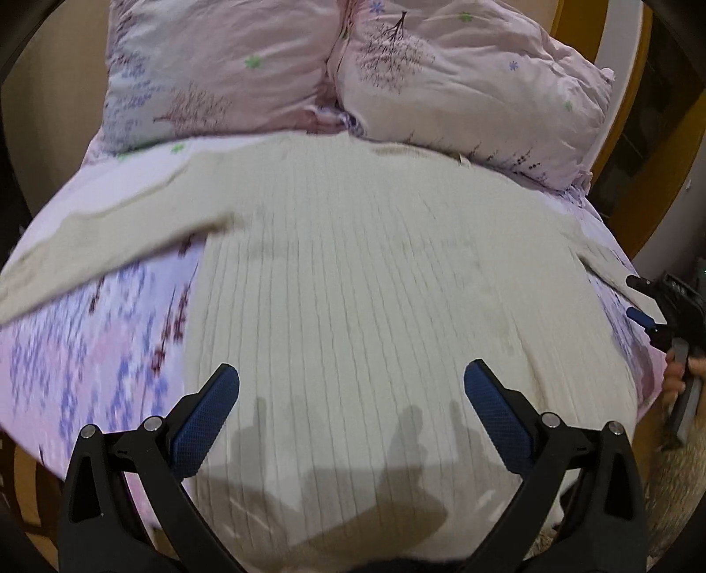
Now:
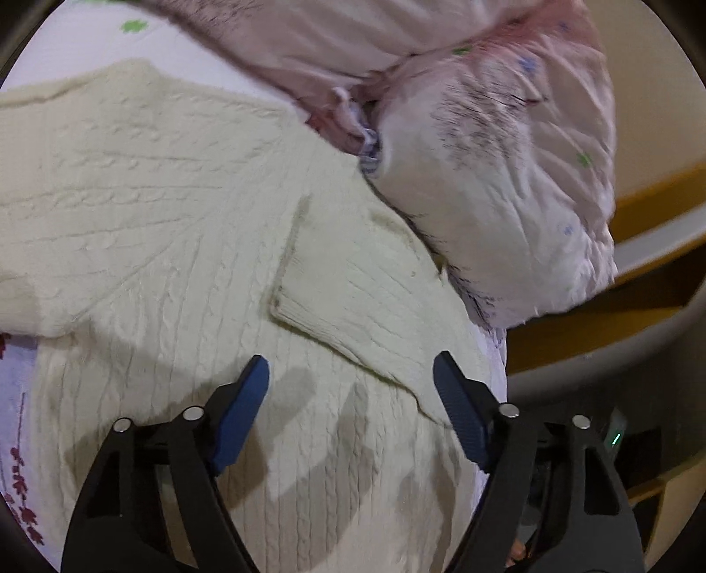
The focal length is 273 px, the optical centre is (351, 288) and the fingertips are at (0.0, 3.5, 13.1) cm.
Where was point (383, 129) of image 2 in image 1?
[347, 107]
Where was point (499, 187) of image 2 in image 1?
[433, 80]
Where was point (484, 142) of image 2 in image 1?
[397, 66]
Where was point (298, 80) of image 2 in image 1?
[284, 118]
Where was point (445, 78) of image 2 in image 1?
[350, 56]
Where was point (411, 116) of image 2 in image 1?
[352, 89]
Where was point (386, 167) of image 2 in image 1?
[365, 123]
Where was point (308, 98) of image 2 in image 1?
[298, 123]
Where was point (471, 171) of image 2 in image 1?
[408, 87]
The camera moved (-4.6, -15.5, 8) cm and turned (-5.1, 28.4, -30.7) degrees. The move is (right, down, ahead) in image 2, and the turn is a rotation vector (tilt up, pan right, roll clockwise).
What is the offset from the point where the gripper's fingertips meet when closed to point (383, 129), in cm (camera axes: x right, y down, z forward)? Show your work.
Match in image 1: (347, 107)
Lens distortion: too large to triangulate
Estimated depth ≈ 23.9 cm
Right of the camera ≈ 3.2 cm
Down from the camera ≈ -16.0 cm
From the fingertips = (right, down, depth) - fingertips = (3.2, -16.0, 23.9) - (0.0, 3.5, 13.1) = (3.2, -19.5, 10.8) cm
Between the fingers? no
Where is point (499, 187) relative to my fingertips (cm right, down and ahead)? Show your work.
Match in image 1: (433, 80)
Lens distortion: too large to triangulate
Estimated depth ≈ 25.1 cm
Right of the camera ≈ 16.1 cm
Down from the camera ≈ -11.0 cm
From the fingertips = (right, down, depth) - fingertips = (16.1, -11.0, 25.1) - (0.0, 3.5, 13.1) = (16.1, -14.5, 12.0) cm
Between the fingers? no
